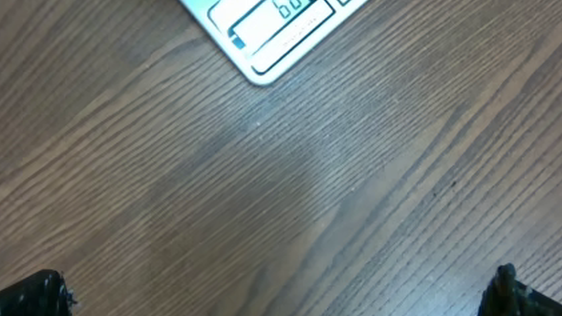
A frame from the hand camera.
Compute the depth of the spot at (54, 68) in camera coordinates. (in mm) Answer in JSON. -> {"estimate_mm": 301}
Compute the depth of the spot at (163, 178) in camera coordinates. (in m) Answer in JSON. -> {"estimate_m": 0.303}
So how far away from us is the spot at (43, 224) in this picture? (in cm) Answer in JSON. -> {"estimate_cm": 30.2}
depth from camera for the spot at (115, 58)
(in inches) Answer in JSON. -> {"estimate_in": 11.9}
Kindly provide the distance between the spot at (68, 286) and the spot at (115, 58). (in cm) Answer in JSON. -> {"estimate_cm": 16.3}
